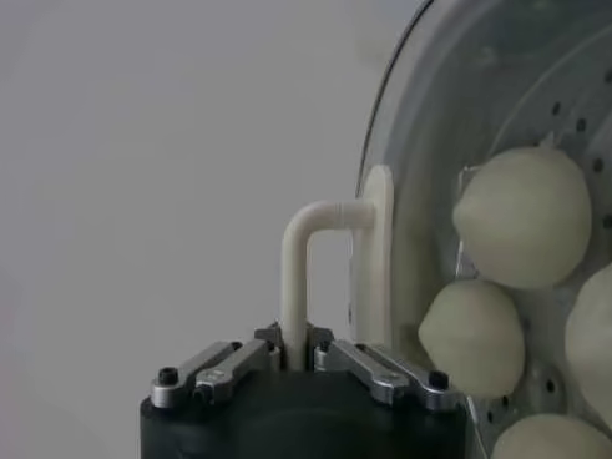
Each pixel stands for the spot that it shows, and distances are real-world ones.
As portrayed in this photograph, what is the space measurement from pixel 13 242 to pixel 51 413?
8.73 inches

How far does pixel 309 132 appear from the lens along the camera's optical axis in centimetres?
55.6

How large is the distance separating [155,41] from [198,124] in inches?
5.24

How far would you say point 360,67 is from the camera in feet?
1.889

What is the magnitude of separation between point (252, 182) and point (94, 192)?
0.681 feet

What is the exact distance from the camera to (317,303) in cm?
54.1

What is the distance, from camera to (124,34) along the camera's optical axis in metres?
0.549

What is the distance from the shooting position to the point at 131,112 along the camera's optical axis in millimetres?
536

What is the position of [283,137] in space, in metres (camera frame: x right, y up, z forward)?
(-0.031, 0.122, 0.551)

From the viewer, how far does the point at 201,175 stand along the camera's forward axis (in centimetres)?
53.2

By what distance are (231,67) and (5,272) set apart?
1.312ft

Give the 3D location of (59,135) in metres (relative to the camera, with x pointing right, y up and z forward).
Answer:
(-0.328, 0.125, 0.522)

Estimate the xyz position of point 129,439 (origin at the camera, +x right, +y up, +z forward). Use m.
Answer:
(-0.218, -0.259, 0.484)

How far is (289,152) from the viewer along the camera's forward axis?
0.549 meters

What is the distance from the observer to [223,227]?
52.6 centimetres

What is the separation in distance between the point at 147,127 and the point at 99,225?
14.3 cm

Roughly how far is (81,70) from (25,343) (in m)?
0.366

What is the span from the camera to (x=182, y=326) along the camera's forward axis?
505 mm
